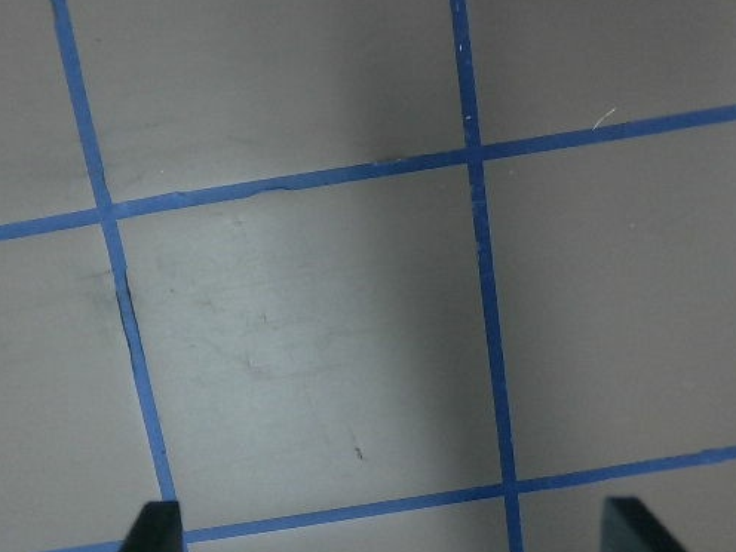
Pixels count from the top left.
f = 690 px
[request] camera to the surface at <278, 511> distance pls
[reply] 0.492m
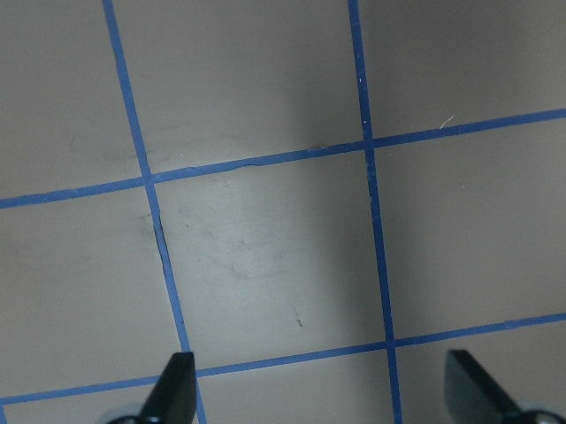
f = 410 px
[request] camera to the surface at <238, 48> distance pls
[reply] 0.416m
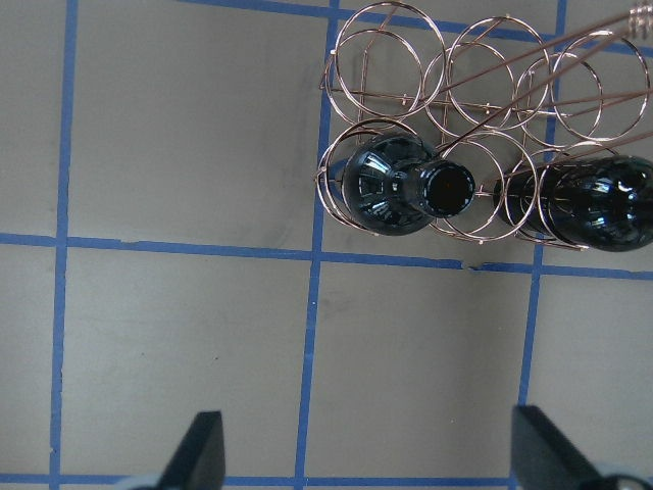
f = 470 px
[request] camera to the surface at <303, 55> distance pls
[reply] 0.460m
